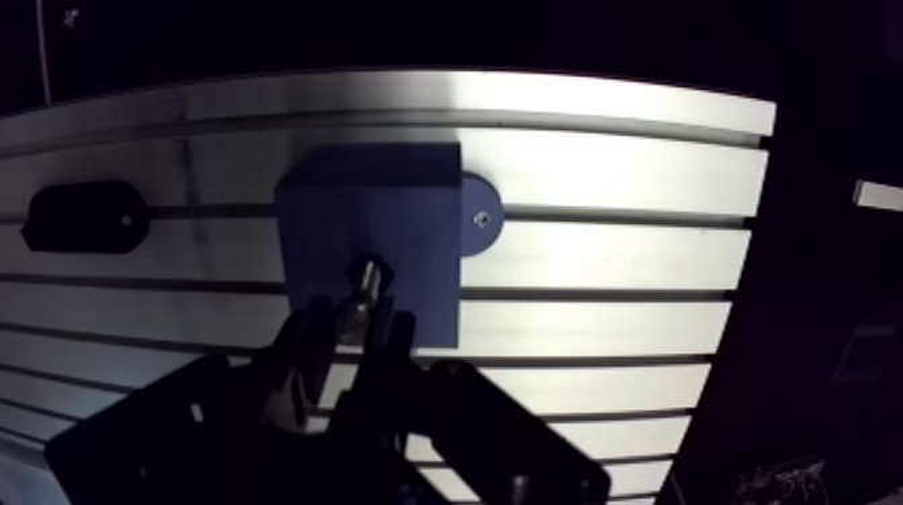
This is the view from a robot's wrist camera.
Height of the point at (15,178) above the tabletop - 0.0 centimeters
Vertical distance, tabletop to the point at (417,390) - 15.4 centimeters
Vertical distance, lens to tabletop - 25.3 centimeters
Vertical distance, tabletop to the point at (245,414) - 17.9 centimeters
